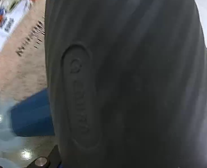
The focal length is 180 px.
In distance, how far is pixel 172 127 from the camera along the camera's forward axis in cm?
5.9

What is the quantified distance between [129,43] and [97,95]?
2.2cm

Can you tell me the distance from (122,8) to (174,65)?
0.094ft

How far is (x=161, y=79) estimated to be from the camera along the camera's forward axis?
59 mm

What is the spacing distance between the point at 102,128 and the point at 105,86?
16mm

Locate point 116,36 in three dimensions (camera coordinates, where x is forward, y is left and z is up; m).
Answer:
(0.061, -0.004, 0.017)

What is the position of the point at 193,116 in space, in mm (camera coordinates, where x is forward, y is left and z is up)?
(60, -34, -13)

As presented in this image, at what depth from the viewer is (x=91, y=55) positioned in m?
0.064

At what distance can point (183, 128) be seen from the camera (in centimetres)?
5.9

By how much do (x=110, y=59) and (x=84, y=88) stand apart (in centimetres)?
1.5

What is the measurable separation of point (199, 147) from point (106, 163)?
0.125 ft

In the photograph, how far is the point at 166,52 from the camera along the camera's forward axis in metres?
0.059

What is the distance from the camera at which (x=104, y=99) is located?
0.206 feet

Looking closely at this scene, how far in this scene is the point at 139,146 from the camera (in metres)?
0.059

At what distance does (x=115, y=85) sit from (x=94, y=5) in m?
0.032

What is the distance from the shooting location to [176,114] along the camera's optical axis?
0.193 ft

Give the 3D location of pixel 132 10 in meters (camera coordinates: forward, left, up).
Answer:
(0.060, -0.010, 0.027)

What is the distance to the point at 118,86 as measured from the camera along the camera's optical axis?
0.061m
